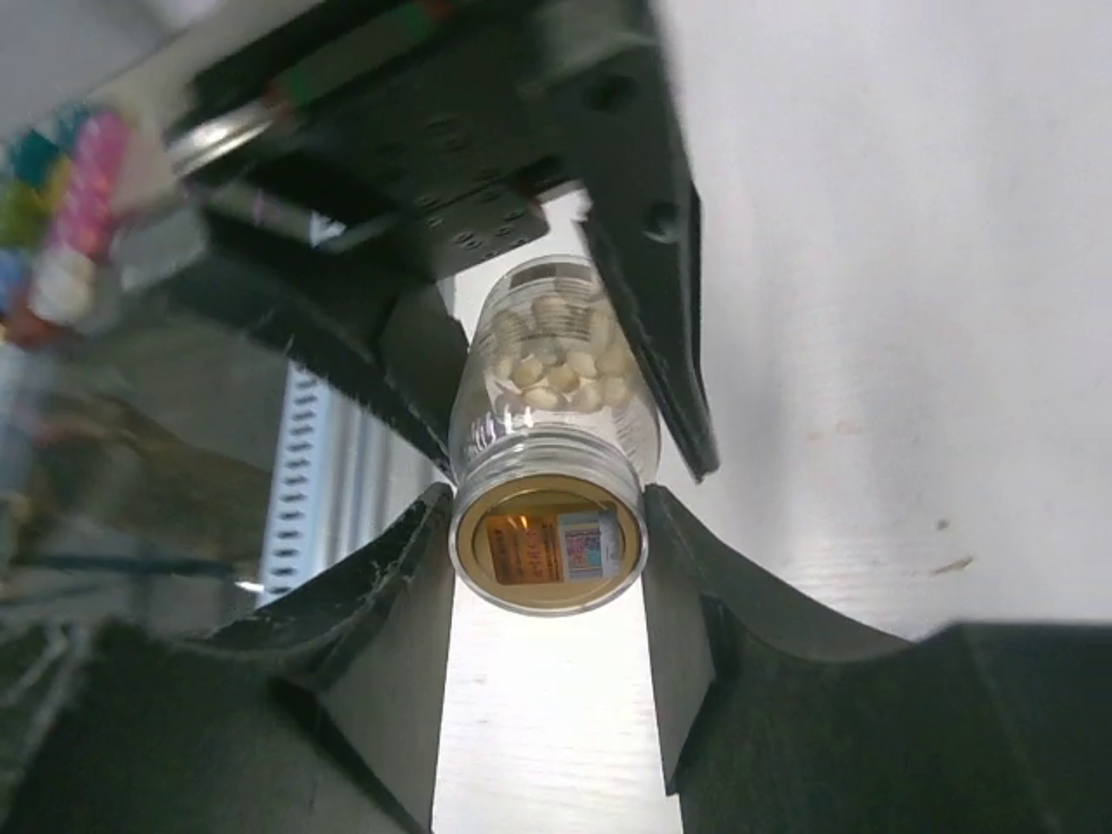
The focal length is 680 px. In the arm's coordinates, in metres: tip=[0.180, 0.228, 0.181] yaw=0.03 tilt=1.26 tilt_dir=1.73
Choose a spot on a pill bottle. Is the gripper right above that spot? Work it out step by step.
Pill bottle: at (553, 443)
Going straight down, the gripper lands at: (552, 501)
Offset right in the image ~ 0.008 m
Offset up in the image ~ 0.007 m
Image right, in the arm's axes = (cos(yaw), sin(yaw)) = (cos(0.03), sin(0.03)) = (1.000, 0.030)
Image up, in the arm's axes = (-sin(yaw), cos(yaw)) = (-0.030, 1.000)
Move = offset right * image right + offset up * image up = 0.008 * (1.000, 0.030) + 0.007 * (-0.030, 1.000) = (0.008, 0.007) m
New position = tip + move = (0.180, 0.228) + (0.008, 0.007) = (0.188, 0.235) m
Length of the move = sqrt(0.008**2 + 0.007**2) = 0.011 m
Lined up (within 0.02 m)? 0.011 < 0.02, so yes
